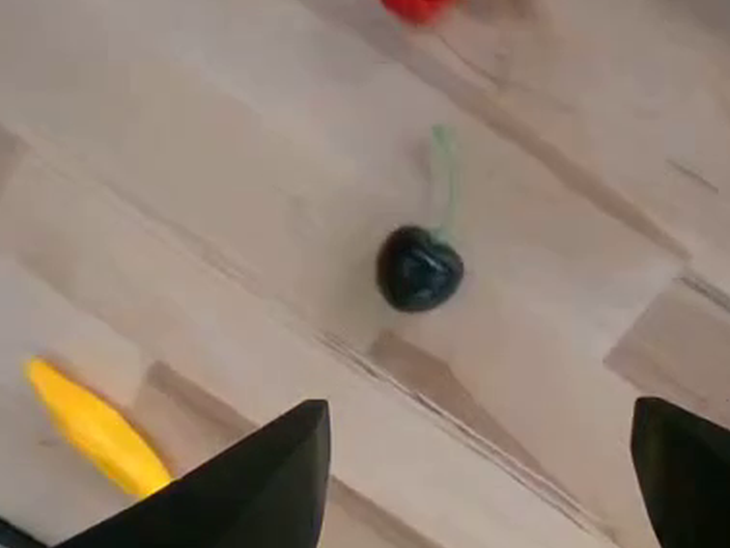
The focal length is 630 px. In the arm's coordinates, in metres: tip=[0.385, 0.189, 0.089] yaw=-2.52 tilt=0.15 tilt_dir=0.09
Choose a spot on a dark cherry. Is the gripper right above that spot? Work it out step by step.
Dark cherry: pixel (420, 259)
Spot straight below the gripper: (502, 292)
Offset right in the picture ≈ -0.023 m
Offset up in the picture ≈ 0.014 m
Picture right, in the arm's axes = (cos(yaw), sin(yaw)) = (cos(-2.52), sin(-2.52)) = (-0.813, -0.582)
Picture up, in the arm's axes = (-sin(yaw), cos(yaw)) = (0.582, -0.813)
Move = offset right * picture right + offset up * picture up = -0.023 * (-0.813, -0.582) + 0.014 * (0.582, -0.813) = (0.027, 0.002) m
Target = tip + move = (0.385, 0.189) + (0.027, 0.002) = (0.412, 0.191) m
Distance to move = sqrt(0.027^2 + 0.002^2) = 0.027 m
Lined up (within 0.02 m)? 0.027 >= 0.02, so no
